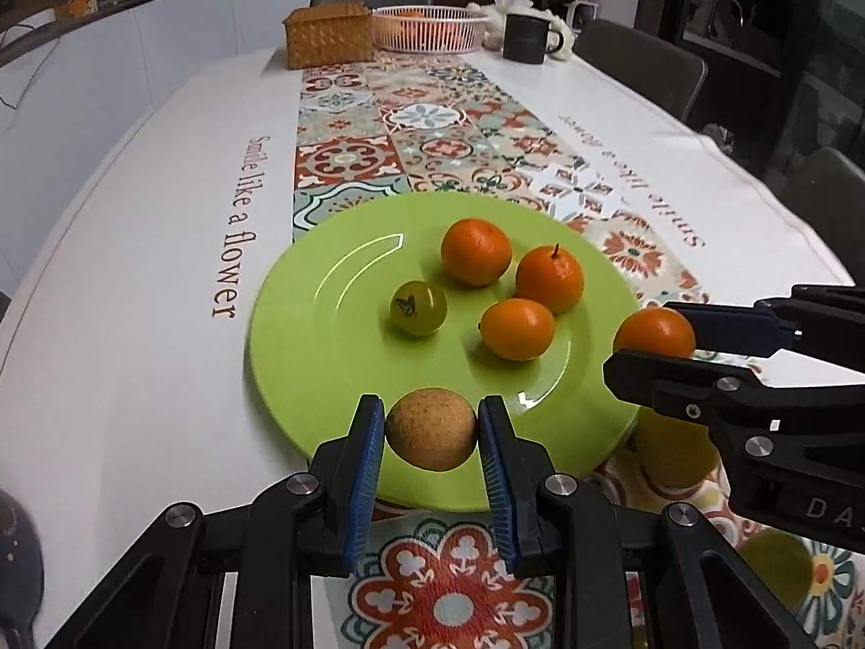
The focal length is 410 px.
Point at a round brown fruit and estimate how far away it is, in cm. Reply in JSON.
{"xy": [430, 428], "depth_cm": 10.9}
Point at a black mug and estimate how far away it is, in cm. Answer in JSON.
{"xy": [526, 37], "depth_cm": 65.1}
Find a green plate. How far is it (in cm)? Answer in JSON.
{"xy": [328, 351], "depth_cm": 21.1}
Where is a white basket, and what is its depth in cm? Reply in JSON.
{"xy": [429, 28], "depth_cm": 64.4}
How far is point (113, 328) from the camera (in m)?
0.224
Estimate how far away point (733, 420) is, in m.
0.082
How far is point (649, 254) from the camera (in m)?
0.293
